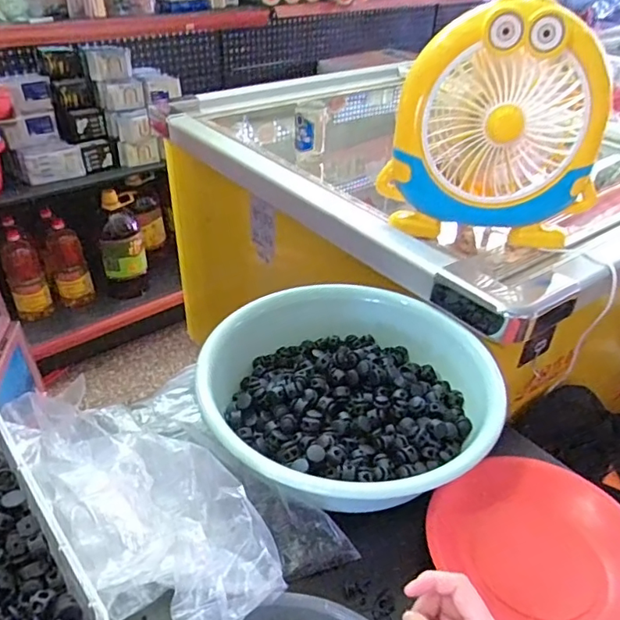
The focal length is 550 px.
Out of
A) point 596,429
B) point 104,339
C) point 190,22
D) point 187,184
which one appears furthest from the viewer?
point 104,339

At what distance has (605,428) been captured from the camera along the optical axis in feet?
2.727

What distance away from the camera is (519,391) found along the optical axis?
73.8 cm

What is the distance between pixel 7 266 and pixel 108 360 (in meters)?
0.444

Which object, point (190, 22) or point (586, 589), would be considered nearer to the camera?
point (586, 589)

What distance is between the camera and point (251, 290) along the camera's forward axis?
1245mm

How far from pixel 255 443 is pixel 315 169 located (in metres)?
0.620

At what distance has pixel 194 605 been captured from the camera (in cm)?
37.1

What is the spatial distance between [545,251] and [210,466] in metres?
0.538

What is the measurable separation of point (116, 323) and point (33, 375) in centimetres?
49.1

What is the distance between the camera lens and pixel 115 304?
1.963 m

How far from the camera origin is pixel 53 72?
1721mm

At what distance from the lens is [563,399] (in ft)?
2.725

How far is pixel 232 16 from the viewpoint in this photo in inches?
69.29

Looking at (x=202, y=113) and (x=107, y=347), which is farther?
(x=107, y=347)

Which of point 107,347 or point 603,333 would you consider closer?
point 603,333

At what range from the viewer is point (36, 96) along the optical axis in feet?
5.529

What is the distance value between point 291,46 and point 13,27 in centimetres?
119.7

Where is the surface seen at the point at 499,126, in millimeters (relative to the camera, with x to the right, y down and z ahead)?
(223, -216, 665)

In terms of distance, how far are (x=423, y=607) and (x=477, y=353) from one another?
0.276 metres

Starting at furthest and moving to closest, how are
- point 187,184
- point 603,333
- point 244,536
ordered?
point 603,333 → point 187,184 → point 244,536

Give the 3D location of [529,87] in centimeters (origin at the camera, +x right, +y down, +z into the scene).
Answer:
(25.1, -25.4, 64.9)

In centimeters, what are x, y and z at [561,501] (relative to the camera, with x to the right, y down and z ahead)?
(24.2, 18.5, 52.2)
